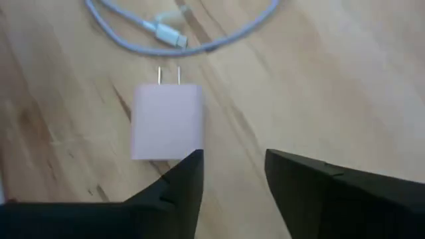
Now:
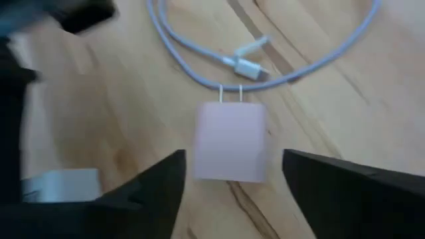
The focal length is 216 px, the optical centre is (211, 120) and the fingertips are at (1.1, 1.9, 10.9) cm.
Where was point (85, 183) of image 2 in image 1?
out of view
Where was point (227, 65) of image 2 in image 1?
[148, 30]
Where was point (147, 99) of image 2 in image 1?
[62, 57]
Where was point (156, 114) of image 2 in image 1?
[71, 74]
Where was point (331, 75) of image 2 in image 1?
[243, 48]
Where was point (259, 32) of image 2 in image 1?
[182, 1]
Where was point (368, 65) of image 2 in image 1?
[275, 42]
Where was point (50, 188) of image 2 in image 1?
out of view
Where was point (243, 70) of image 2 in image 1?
[164, 36]
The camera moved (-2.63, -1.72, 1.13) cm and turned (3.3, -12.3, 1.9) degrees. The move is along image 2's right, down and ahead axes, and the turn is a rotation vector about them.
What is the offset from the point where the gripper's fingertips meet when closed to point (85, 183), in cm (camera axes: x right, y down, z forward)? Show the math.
Match in image 1: out of view, so can't triangulate
Depth ≈ 14.6 cm
Right of the camera = (x - centre x) * depth / focal length = (85 - 211) * 14.6 / 216 = -8.5 cm
Down from the camera = (y - centre y) * depth / focal length = (183 - 120) * 14.6 / 216 = 4.3 cm
Offset = (right, down, depth) - fingertips = (-8.5, 4.3, 14.6) - (1.1, 1.9, 10.9) = (-9.6, 2.4, 3.7) cm
Between the fingers? no
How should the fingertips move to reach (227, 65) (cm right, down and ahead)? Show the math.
Match in image 1: (148, 30)
Lens distortion: small
With the camera's turn undone = (148, 30) rotated by (-3.3, 12.3, -1.9) degrees = (194, 49)
Shift in x = 194 - 227 = -33 px
Pixels from centre = 194 - 211 = -17 px
Depth = (focal length * move right - pixels from centre * move ahead) / shift = (216 * (-2.63) - (-17) * 1.13) / (-33) = (-568.08 - (-19.21)) / (-33) = -548.87 / (-33) = 16.6 cm
Right of the camera = (x - centre x) * depth / focal length = (227 - 211) * 16.6 / 216 = 1.2 cm
Down from the camera = (y - centre y) * depth / focal length = (65 - 120) * 16.6 / 216 = -4.2 cm
Offset = (right, down, depth) - fingertips = (1.2, -4.2, 16.6) - (1.1, 1.9, 10.9) = (0.1, -6.1, 5.7) cm
Between the fingers? no
